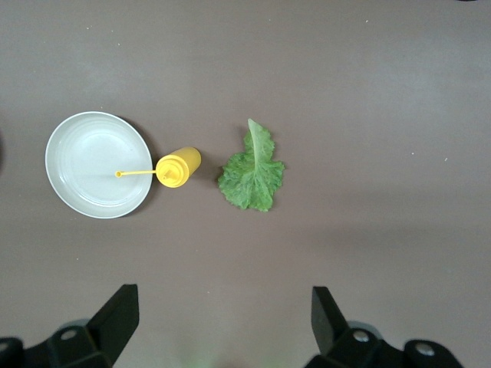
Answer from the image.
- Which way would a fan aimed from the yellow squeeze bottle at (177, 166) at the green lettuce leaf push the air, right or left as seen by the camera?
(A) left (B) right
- B
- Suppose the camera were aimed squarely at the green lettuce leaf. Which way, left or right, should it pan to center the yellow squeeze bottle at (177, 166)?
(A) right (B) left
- B
